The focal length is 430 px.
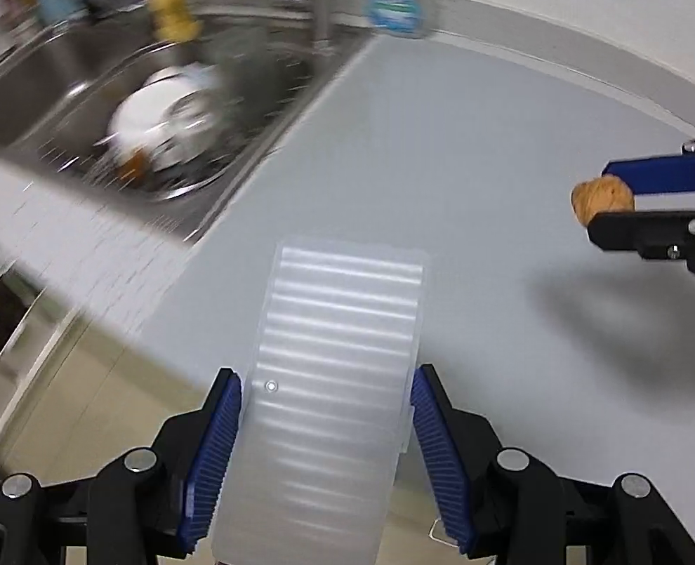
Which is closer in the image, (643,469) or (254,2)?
(643,469)

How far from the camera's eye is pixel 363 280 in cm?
13.5

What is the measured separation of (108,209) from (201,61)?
0.303m

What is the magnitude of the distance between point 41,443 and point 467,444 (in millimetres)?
1401

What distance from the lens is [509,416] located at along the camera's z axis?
0.256m

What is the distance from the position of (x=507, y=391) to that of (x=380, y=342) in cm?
17.5

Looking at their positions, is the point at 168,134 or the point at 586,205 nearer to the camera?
the point at 586,205

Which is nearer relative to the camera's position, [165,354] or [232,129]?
[165,354]

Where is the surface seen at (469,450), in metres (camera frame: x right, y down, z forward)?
(0.026, 0.036, 0.084)

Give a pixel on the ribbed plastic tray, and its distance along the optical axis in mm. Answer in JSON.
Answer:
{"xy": [329, 399], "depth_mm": 124}

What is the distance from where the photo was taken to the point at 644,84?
431 millimetres

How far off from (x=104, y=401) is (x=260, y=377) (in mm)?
1219

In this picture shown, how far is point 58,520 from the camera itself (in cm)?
5.9

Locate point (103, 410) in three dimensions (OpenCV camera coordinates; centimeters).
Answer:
(-70.3, 37.8, 107.2)

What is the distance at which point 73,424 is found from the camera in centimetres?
104.3

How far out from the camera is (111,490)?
2.48 inches

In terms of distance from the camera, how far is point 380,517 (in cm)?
11.4

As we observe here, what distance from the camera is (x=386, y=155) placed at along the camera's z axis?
381mm
